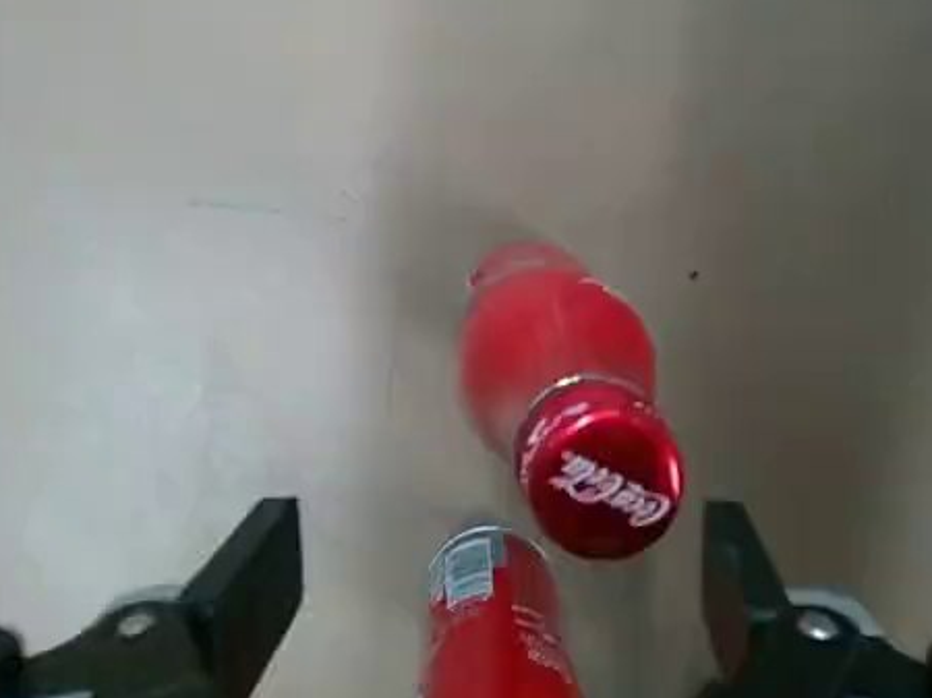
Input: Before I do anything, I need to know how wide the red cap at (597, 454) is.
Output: The red cap at (597, 454): about 2.7 centimetres.
